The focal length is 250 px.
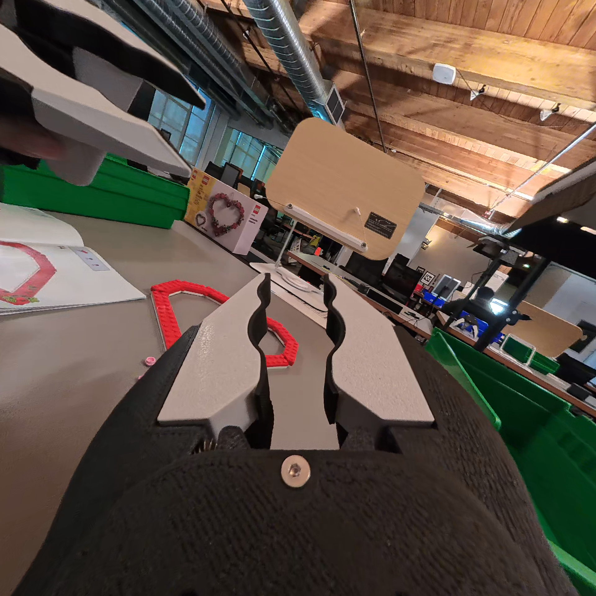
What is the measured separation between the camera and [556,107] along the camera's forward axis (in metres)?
2.917

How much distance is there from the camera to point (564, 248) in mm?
498

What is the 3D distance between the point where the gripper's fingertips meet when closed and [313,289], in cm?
52.4

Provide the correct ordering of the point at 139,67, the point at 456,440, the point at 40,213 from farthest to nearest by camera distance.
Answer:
the point at 40,213 > the point at 139,67 > the point at 456,440

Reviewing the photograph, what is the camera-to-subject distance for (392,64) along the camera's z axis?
11.902ft

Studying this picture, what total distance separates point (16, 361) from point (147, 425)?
6.82 inches

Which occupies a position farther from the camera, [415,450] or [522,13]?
[522,13]

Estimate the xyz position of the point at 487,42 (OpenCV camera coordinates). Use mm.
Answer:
(1964, -2643, 2592)

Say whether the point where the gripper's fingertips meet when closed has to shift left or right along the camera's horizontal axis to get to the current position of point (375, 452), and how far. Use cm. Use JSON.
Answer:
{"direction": "right", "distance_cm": 1.7}

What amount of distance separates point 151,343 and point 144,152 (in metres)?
0.163

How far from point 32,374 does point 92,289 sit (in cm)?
12.0

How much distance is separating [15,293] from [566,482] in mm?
615

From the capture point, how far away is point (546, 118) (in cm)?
298.6

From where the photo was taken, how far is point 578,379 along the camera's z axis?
102.46 inches

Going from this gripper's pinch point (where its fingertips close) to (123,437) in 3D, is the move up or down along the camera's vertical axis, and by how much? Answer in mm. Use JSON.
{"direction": "down", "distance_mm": 47}

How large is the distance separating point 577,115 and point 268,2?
12.246 ft

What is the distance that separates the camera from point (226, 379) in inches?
2.91

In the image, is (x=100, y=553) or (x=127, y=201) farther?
(x=127, y=201)

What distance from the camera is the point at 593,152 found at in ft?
10.491

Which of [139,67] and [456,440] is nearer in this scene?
[456,440]

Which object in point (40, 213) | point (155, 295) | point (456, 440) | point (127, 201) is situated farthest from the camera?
point (127, 201)

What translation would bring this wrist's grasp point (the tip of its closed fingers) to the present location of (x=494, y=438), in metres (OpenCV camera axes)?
(0.047, 0.047, -0.094)

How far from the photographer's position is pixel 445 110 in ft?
12.490

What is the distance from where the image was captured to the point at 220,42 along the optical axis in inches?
175.17

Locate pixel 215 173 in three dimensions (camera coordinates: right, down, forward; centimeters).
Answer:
(-134.0, -202.6, 406.4)

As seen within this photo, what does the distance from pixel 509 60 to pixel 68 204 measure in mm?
4003

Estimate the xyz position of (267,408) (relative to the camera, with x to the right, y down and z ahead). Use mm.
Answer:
(-27, 98, 224)
